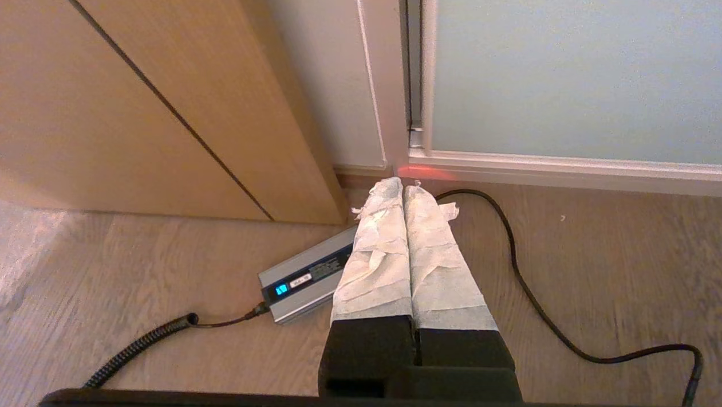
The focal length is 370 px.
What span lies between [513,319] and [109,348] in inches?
32.23

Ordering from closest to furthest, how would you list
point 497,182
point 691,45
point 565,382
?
point 691,45
point 565,382
point 497,182

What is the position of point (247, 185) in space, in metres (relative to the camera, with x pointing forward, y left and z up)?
(0.673, 0.205, 0.032)

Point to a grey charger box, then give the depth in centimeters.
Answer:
(306, 278), 73.0 centimeters

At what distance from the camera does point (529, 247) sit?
755mm

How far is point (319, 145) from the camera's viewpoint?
0.590 meters

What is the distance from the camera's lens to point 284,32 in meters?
0.503

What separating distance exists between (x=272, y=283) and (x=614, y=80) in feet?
2.194

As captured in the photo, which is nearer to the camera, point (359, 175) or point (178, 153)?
point (178, 153)

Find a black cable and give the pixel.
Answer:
[513, 255]

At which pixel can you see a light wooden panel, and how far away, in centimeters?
(140, 112), 50.0 centimeters

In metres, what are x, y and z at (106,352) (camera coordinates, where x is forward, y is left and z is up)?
(0.772, 0.528, -0.309)

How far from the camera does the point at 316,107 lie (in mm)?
644

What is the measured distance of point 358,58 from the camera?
0.538 meters

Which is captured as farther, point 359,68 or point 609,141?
point 609,141

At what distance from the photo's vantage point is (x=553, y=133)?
0.675 m

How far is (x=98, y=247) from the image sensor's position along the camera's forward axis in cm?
88.3

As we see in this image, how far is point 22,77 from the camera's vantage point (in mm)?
465

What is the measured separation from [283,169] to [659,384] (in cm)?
72.9
